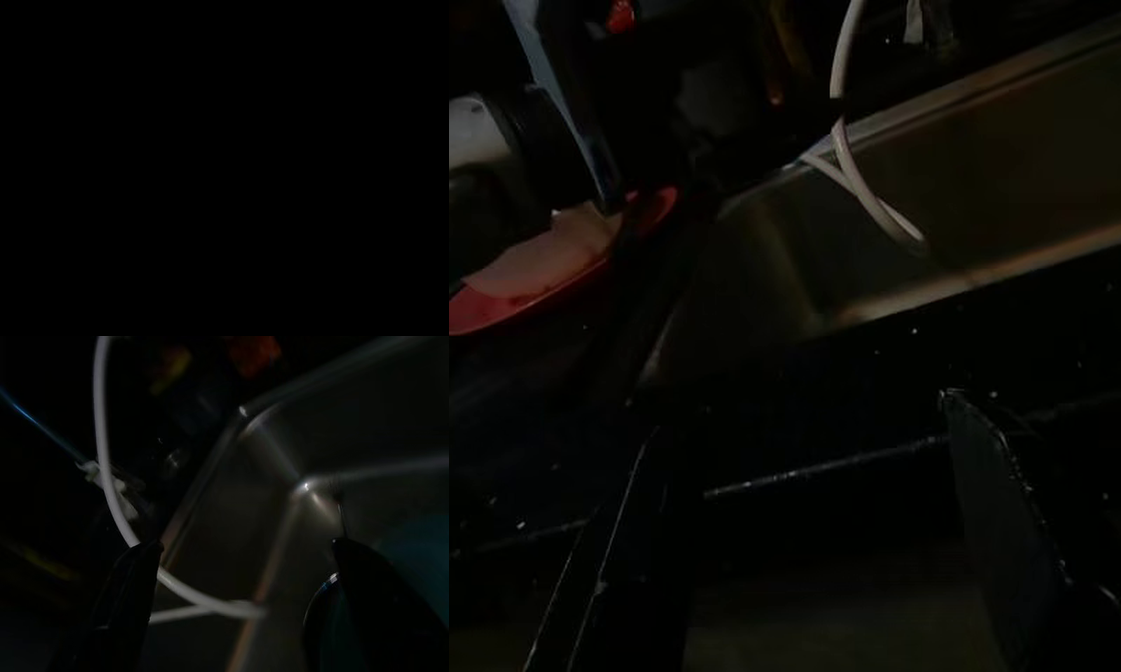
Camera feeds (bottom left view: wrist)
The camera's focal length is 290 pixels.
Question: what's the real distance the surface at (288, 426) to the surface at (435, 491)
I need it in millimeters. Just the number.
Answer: 223

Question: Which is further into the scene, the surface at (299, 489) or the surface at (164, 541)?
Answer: surface at (299, 489)

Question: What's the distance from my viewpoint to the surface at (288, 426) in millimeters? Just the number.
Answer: 458

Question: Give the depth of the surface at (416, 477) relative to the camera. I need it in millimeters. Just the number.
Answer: 397

